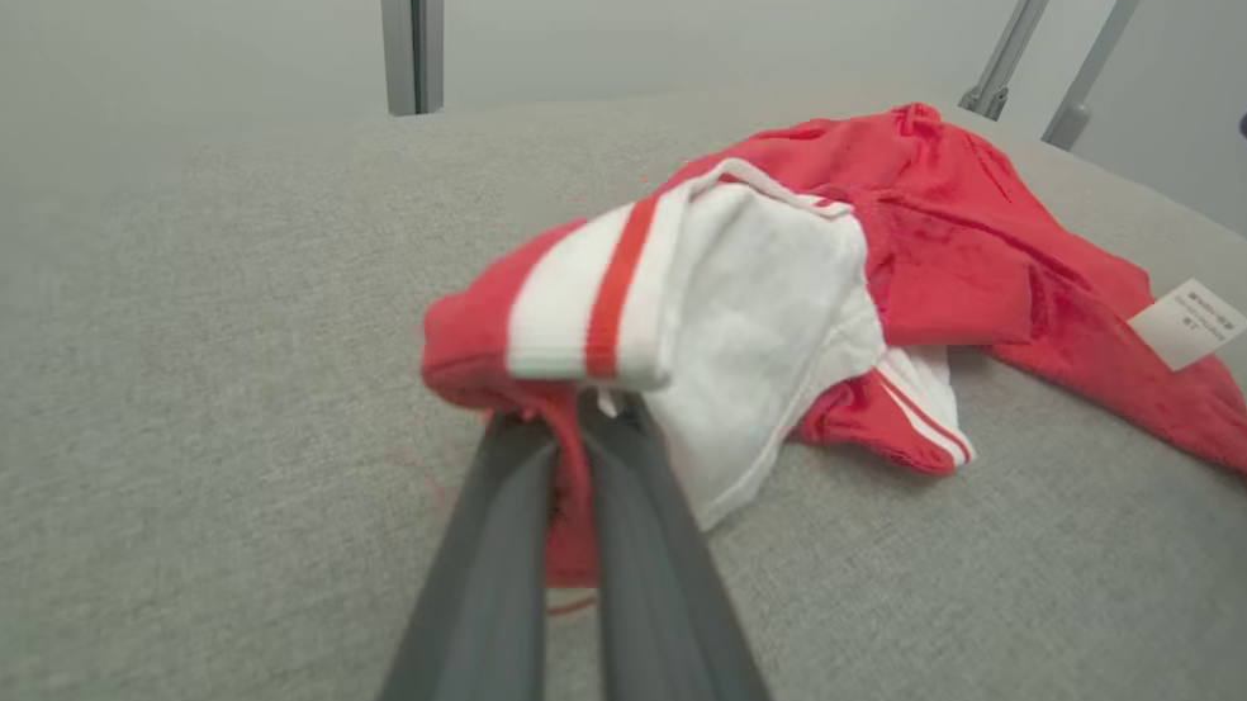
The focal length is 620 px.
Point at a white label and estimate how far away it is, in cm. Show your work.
Location: (1191, 322)
Edges: (1152, 348), (1222, 301)
Size in the image = √((1222 − 1152)² + (348 − 301)²) = 84 px
Real size ≈ 3.0 cm
Depth = focal length × real size ÷ size in the image = 620 × 3.0 ÷ 84 = 22.1 cm
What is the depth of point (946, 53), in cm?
103.1
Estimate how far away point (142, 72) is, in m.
0.541
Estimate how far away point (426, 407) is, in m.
0.195
